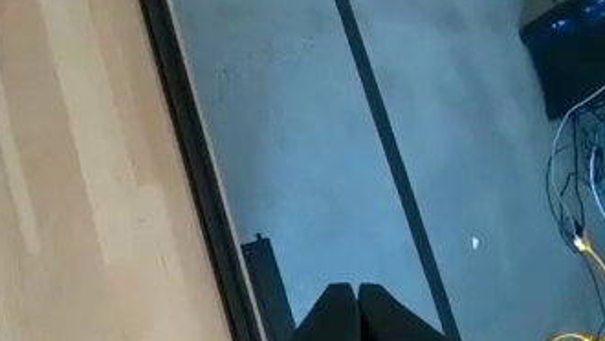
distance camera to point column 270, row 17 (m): 1.91
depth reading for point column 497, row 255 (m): 2.27
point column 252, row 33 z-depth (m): 1.85
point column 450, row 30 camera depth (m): 2.50
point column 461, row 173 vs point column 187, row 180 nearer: point column 187, row 180
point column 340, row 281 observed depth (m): 1.76
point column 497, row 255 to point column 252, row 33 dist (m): 1.24
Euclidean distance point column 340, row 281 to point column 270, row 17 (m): 0.85
